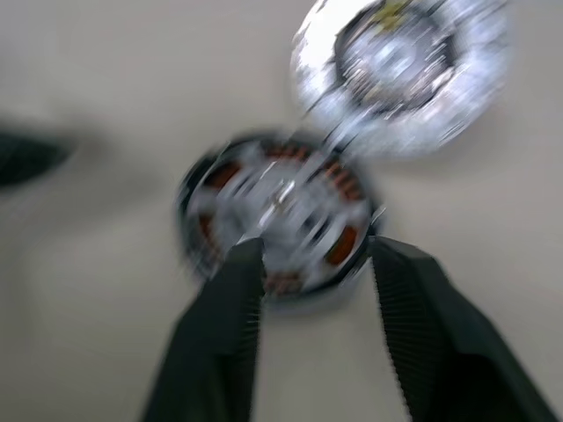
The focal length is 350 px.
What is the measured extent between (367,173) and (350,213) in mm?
25

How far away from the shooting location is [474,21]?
0.500ft

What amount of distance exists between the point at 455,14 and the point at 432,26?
1.0cm

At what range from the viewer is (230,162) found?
178 mm

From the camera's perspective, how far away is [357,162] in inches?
7.00

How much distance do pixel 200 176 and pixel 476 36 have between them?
142 mm

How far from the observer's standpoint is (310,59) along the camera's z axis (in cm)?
17.5

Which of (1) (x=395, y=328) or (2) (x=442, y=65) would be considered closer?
(1) (x=395, y=328)

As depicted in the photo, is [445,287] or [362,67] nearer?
[445,287]

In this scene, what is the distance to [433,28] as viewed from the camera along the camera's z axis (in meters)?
0.158

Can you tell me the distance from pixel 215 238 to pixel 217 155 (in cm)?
4.5

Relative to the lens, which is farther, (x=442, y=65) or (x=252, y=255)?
(x=442, y=65)

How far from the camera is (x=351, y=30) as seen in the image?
168 millimetres

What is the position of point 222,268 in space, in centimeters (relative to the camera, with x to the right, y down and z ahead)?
(-1.2, 1.3, 7.7)

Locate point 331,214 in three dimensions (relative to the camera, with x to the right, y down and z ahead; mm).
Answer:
(26, 2, 164)

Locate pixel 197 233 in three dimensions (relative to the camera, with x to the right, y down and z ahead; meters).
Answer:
(-0.037, 0.010, 0.162)

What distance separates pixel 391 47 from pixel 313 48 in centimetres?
3.8

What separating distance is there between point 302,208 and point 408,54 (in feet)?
0.290

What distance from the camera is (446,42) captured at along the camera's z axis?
0.513ft

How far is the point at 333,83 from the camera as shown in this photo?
0.571 feet

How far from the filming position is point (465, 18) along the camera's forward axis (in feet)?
0.503
